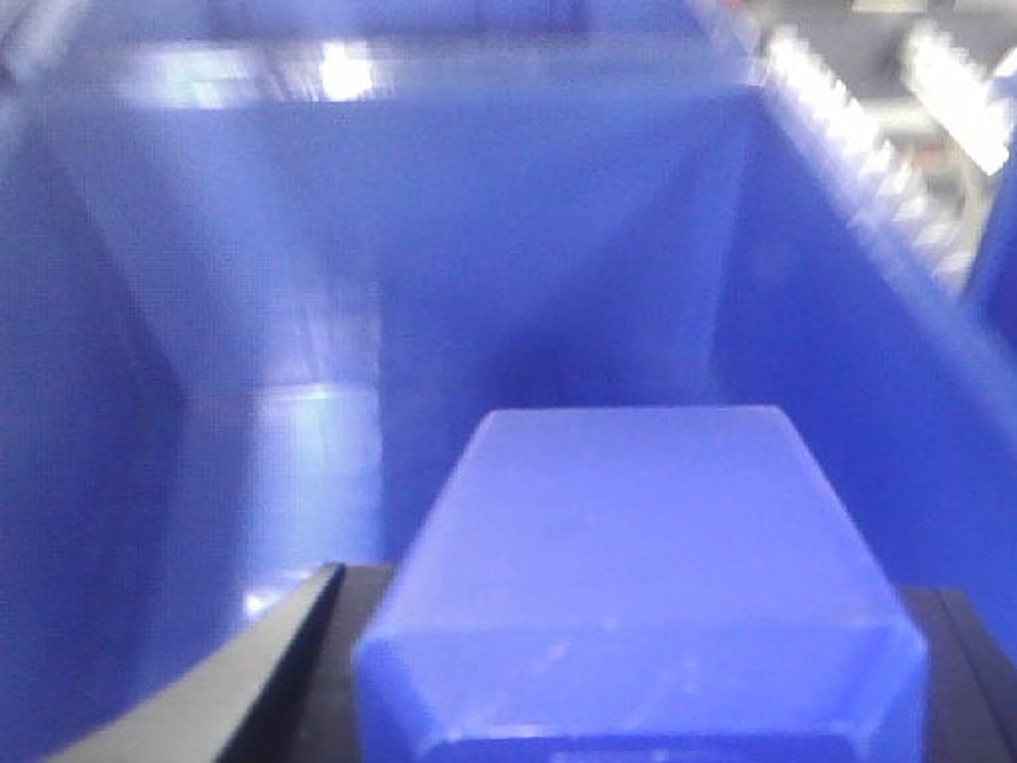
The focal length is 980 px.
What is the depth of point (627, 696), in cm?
7.3
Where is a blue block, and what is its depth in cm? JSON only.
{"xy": [639, 666], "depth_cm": 7.5}
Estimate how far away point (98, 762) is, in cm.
7.4
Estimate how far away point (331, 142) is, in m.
0.44
